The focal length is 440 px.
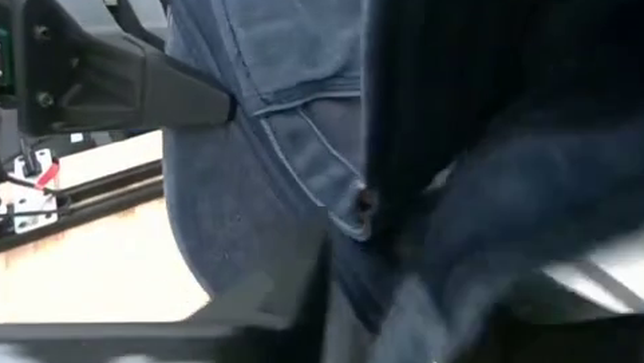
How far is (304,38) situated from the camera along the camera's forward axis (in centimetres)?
13.9

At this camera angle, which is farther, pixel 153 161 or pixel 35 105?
pixel 153 161

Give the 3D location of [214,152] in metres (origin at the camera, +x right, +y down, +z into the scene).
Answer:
(-0.039, -0.011, 0.161)

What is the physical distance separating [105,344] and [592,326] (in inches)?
1.94

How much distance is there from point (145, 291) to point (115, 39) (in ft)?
1.481

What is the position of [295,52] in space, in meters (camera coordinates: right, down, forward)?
(-0.008, -0.041, 0.139)

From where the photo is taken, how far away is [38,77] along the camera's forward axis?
0.505 ft

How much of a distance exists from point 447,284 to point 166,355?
6.0 cm

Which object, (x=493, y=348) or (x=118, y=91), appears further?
(x=118, y=91)

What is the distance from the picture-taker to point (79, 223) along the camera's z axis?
0.637 m

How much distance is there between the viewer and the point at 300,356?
0.210 feet

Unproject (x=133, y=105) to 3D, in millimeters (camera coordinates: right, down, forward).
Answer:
(-69, -28, 161)

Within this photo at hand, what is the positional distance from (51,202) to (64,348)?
698 millimetres

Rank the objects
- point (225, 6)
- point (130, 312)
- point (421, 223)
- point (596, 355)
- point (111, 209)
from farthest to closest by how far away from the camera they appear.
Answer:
1. point (111, 209)
2. point (130, 312)
3. point (225, 6)
4. point (421, 223)
5. point (596, 355)

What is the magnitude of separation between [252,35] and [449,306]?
0.101 meters

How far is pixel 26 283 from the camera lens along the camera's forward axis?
1.838 feet

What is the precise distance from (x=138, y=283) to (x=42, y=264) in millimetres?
140

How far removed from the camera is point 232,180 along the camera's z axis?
159 mm

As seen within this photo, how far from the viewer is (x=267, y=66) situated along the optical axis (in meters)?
0.139

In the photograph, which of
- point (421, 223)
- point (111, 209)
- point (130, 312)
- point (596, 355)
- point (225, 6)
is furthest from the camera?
point (111, 209)

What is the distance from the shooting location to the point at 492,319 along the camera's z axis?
0.066m

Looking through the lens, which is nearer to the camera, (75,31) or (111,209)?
(75,31)

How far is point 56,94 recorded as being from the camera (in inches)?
6.20
